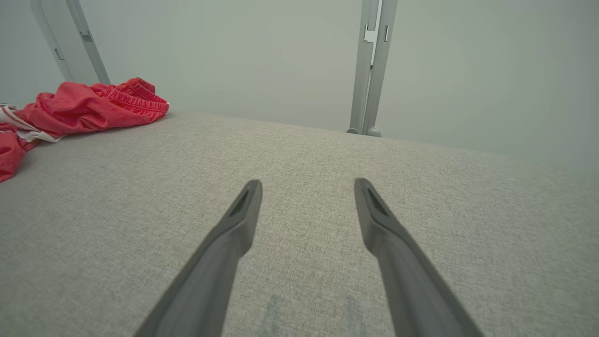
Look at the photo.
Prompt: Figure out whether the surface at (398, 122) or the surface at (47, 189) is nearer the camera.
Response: That would be the surface at (47, 189).

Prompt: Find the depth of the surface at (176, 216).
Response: That's 20.5 cm.

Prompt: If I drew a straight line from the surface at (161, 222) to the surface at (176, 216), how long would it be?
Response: Close to 1.3 cm.

